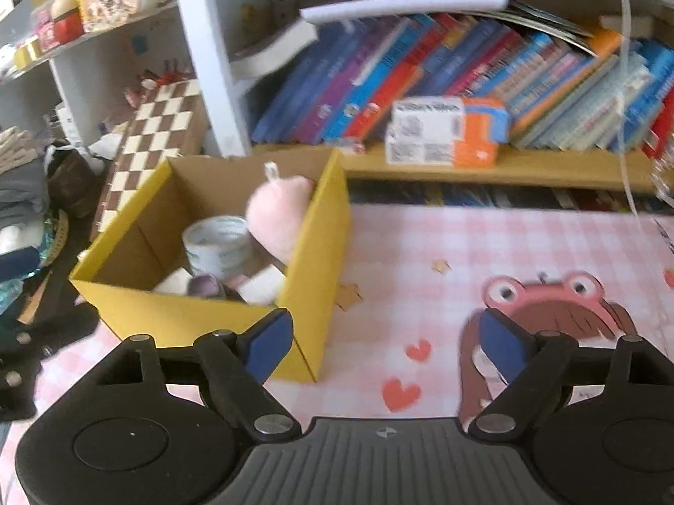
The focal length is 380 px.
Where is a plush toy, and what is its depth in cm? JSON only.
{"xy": [279, 203], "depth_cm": 37.6}
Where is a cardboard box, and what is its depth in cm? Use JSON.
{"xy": [139, 249], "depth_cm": 37.3}
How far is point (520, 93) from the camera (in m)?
0.467
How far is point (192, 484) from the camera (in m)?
0.039
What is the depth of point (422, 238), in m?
0.451
